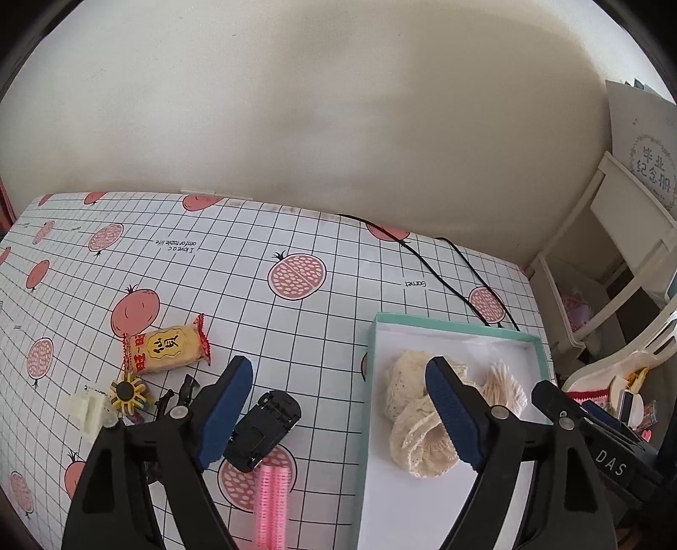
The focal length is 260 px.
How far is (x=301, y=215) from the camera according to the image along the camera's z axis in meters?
0.356

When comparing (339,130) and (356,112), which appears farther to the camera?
(339,130)

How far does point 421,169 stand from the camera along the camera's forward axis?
37.1 centimetres

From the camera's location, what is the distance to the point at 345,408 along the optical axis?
218mm

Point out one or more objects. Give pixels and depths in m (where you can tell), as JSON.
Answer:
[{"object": "yellow flower toy", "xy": [127, 394], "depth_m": 0.148}, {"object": "swabs", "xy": [506, 387], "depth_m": 0.212}, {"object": "pink hair roller", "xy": [271, 504], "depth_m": 0.141}, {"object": "lace cloth", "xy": [406, 394]}, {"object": "snack packet", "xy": [167, 349], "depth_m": 0.191}, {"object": "black toy car", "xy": [262, 430], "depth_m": 0.173}]

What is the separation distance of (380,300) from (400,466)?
0.595 feet

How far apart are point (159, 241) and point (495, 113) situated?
518mm

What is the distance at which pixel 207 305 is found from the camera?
0.835 feet

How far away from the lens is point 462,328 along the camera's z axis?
0.255 m

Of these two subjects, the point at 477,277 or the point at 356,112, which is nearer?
the point at 356,112

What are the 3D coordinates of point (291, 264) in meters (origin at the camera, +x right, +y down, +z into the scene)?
(-0.054, -0.032, 0.305)

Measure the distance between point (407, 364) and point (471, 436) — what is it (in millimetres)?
157

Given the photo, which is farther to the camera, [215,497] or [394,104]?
[394,104]

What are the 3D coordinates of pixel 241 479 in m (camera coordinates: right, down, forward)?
(-0.079, 0.156, 0.163)

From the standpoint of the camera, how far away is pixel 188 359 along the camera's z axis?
0.646ft

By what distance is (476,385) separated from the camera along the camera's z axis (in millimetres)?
235

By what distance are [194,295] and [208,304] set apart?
23 millimetres

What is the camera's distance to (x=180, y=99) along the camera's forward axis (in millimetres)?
286
